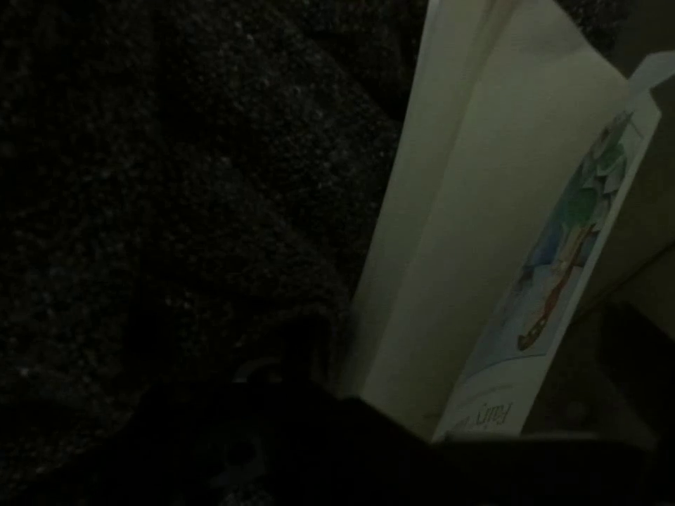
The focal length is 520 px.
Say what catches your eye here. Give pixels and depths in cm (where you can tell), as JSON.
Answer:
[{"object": "crumpled dark grey cloth", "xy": [126, 175], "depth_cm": 11.8}, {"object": "book", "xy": [470, 232]}]

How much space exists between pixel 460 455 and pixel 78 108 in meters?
0.105

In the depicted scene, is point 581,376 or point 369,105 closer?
point 369,105

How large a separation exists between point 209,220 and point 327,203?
1.64 inches

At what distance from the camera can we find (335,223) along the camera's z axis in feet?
0.551

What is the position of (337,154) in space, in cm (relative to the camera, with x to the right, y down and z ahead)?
(0.0, -3.1, 16.4)

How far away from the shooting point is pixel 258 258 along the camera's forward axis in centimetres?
14.3

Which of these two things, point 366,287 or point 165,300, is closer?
point 165,300

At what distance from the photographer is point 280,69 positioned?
0.159m

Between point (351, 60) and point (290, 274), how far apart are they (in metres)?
0.078

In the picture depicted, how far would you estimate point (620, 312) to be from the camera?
14.5 centimetres

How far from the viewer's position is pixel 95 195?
0.115m

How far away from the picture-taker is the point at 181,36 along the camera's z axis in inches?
5.56

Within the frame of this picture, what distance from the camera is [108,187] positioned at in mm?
116

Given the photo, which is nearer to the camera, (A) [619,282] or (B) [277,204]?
(B) [277,204]

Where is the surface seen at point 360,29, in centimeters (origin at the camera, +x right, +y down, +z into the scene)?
(0.8, -7.5, 17.3)

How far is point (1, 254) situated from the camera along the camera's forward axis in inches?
4.26
